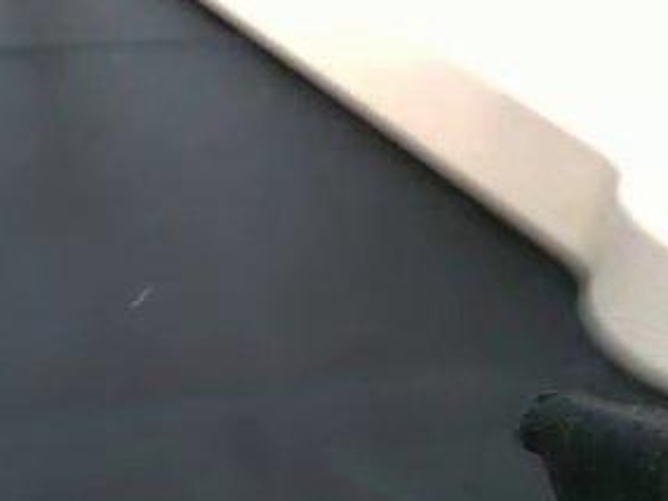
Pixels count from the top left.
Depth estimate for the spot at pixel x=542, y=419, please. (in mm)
Approximately 107 mm.
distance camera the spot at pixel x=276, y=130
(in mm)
Roughly 344 mm.
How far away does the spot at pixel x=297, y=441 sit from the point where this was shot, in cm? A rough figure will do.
About 22 cm.
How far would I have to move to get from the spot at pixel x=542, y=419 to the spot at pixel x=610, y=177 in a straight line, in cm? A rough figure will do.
approx 17 cm
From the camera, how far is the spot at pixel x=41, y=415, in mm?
That's 217 mm.
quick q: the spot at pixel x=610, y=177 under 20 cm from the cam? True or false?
False.
